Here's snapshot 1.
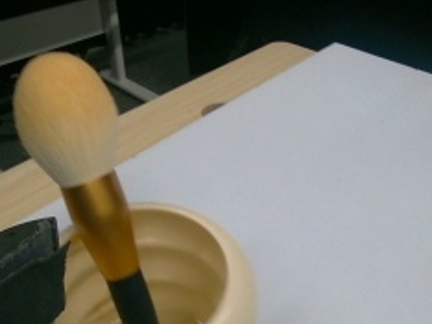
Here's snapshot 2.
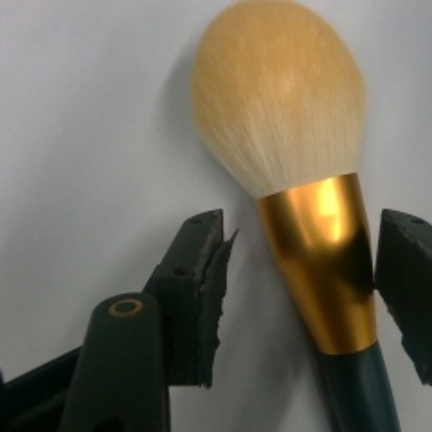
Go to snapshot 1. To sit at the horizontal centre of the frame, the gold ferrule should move right.
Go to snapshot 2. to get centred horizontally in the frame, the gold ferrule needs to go left.
